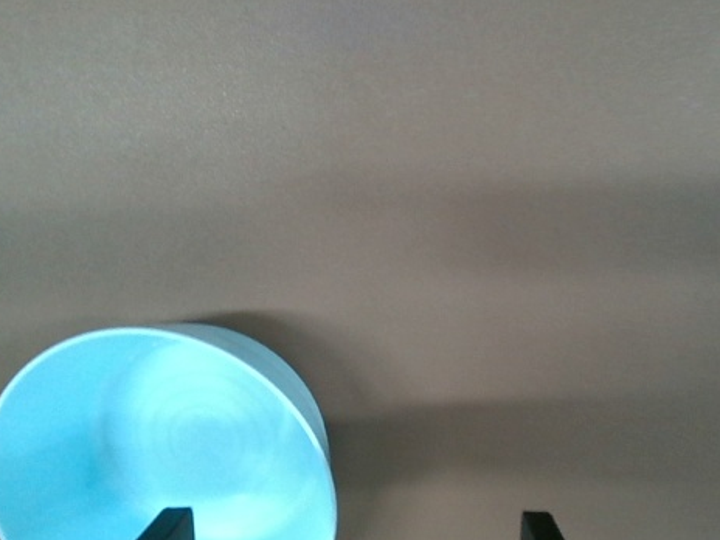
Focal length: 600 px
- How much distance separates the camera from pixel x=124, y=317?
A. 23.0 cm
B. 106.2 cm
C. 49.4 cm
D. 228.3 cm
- A.
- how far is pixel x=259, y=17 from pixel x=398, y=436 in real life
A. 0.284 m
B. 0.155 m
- B.
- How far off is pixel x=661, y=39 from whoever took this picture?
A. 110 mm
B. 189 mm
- B.
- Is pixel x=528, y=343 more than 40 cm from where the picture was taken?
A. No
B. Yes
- A.
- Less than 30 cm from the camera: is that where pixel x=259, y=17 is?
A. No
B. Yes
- B.
